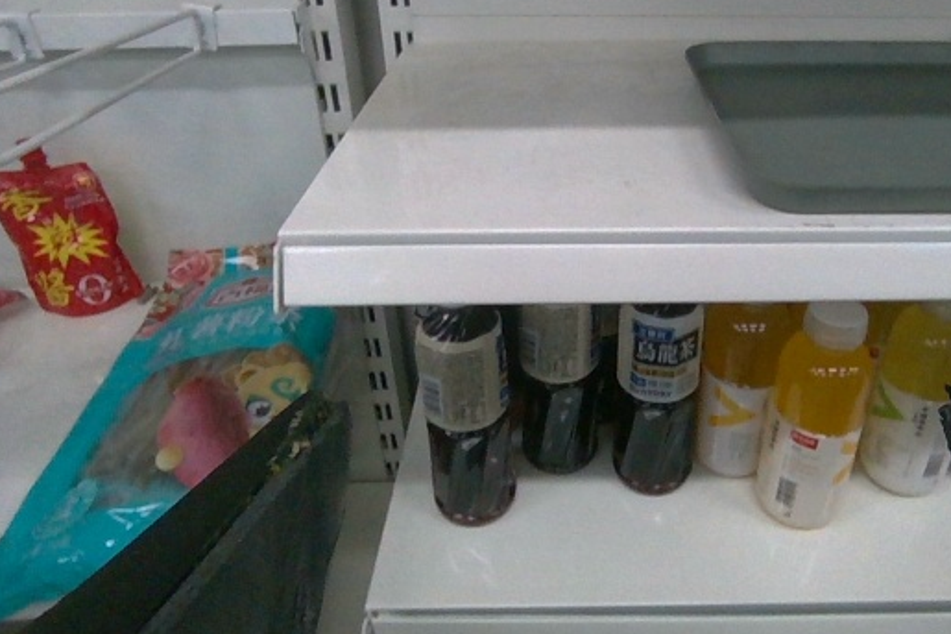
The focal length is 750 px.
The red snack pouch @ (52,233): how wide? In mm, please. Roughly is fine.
That'd be about 94mm.
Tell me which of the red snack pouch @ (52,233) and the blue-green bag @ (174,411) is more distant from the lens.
I'd go with the red snack pouch.
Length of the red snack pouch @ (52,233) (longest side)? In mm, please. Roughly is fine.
It's 157mm long.
